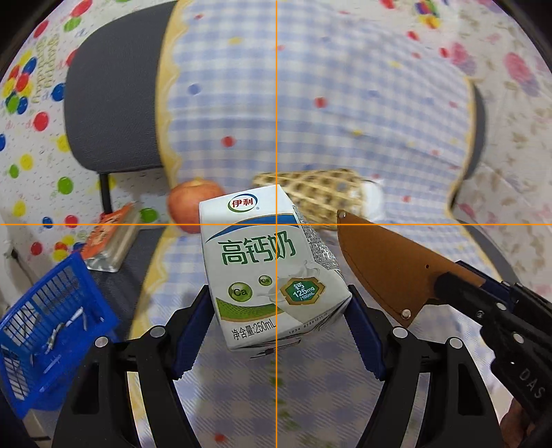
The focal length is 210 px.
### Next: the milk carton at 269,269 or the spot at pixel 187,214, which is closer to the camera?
the milk carton at 269,269

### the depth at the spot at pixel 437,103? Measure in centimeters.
24.7 cm

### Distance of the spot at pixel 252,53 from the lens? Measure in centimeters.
18.7 cm

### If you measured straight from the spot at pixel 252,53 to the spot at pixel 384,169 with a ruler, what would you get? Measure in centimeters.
27.4 cm

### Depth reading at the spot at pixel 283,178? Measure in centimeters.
25.4 cm

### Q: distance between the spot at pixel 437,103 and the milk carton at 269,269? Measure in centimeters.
41.3 cm

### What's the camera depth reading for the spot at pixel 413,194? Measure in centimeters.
36.3 cm

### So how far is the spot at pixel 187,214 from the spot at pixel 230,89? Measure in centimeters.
16.4 cm

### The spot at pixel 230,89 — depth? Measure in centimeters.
20.9 cm

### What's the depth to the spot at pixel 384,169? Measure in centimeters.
32.0 cm

